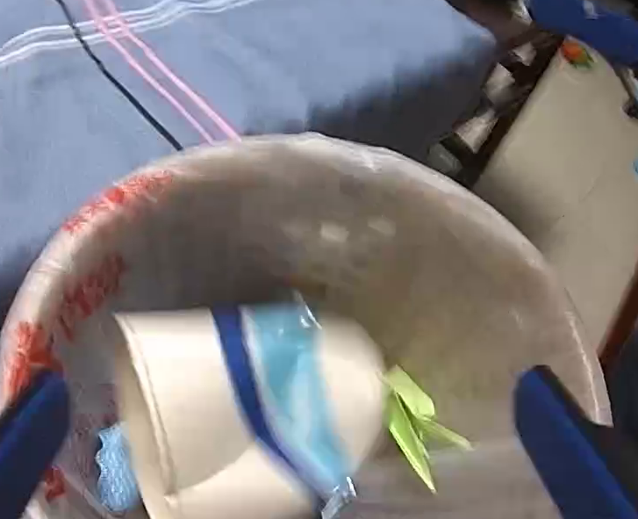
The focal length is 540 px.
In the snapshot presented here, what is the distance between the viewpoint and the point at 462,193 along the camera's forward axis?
0.286 metres

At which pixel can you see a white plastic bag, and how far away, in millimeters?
(495, 234), 284 millimeters

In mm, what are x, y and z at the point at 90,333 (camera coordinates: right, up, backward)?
(-109, -37, -241)

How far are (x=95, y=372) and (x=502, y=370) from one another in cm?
22.0

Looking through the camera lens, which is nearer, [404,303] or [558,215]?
[404,303]

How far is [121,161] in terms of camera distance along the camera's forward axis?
9.88 inches

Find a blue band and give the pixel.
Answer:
[240,364]

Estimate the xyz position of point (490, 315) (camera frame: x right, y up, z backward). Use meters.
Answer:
(0.098, -0.033, -0.297)

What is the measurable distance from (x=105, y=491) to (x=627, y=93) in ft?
6.045

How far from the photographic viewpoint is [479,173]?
3.196 feet

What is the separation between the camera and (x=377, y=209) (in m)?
0.302

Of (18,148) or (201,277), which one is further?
(201,277)

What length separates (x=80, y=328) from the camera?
0.761 feet

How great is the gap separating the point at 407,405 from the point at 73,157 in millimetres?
236

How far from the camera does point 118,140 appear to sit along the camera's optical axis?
25.9 cm

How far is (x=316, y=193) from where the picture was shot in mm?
295

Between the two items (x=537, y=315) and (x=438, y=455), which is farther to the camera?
(x=438, y=455)

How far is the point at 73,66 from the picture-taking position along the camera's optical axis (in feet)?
0.918

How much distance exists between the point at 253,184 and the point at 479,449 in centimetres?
20.0
